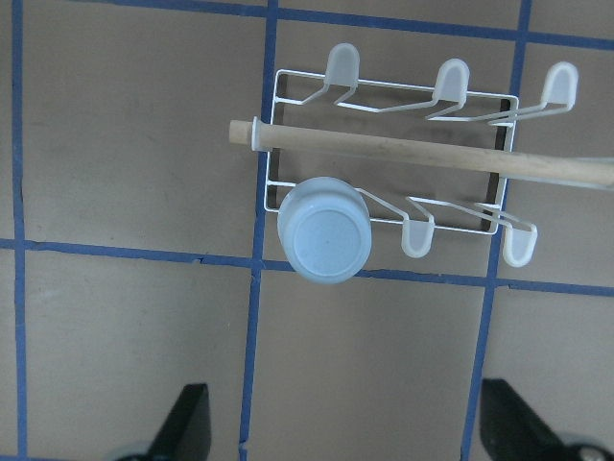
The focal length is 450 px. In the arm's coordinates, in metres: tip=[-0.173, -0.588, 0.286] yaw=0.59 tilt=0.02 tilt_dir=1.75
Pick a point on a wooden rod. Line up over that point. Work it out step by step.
Wooden rod: at (384, 148)
Where the gripper would land: (319, 262)
Gap right in the image ≈ 0.034 m
Gap up in the image ≈ 0.096 m
Image right, in the arm's axes = (cos(yaw), sin(yaw)) = (cos(0.59), sin(0.59)) = (0.831, 0.556)
Image up, in the arm's axes = (-sin(yaw), cos(yaw)) = (-0.556, 0.831)
Move = gap right × image right + gap up × image up = 0.034 × (0.831, 0.556) + 0.096 × (-0.556, 0.831) = (-0.025, 0.099) m
Goal = tip + move = (-0.173, -0.588) + (-0.025, 0.099) = (-0.198, -0.489) m
Distance to move = √((-0.025)² + 0.099²) = 0.102 m
Already lined up (within 0.02 m)? 0.102 ≥ 0.02, so no
